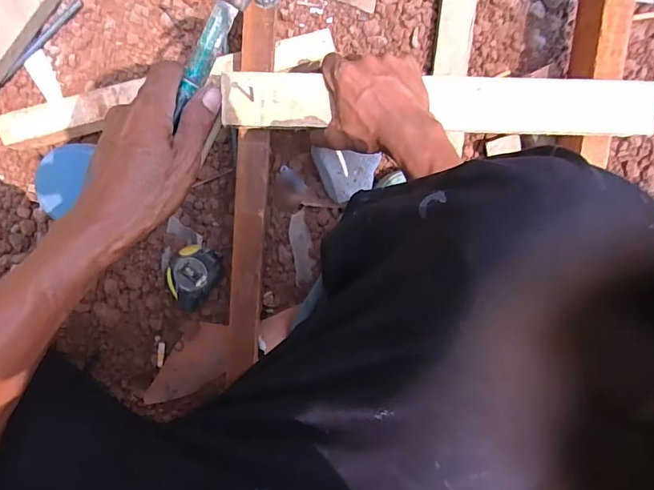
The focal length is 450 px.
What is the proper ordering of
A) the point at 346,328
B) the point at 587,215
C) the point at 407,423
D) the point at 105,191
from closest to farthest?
the point at 587,215 → the point at 407,423 → the point at 346,328 → the point at 105,191

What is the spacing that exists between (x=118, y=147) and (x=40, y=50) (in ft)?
1.398

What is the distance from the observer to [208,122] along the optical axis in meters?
0.323

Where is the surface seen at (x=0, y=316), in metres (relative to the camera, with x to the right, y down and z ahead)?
(-0.187, 0.041, 0.244)

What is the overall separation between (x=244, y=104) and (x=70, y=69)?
299 millimetres

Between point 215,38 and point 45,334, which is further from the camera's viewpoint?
point 215,38

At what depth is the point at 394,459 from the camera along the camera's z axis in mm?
193

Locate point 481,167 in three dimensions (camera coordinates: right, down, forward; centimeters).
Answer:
(6.0, -3.0, 18.1)

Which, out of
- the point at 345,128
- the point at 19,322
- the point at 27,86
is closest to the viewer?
the point at 19,322

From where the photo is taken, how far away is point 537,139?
59.3 cm

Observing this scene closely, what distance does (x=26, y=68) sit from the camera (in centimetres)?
57.6

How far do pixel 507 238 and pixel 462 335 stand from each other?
3.6cm

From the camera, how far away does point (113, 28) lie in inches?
22.62

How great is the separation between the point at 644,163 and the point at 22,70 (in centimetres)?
85.2

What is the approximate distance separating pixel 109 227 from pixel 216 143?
0.353 meters

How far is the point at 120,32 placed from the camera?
57.8 cm

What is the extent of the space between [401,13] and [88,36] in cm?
41.5

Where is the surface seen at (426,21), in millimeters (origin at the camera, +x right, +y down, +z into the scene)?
(128, -291, 595)

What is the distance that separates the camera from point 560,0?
610 mm

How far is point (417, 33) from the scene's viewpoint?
23.45 inches

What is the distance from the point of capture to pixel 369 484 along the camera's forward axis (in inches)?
8.26

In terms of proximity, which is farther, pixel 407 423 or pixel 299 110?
pixel 299 110

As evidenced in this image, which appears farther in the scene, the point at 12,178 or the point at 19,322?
the point at 12,178
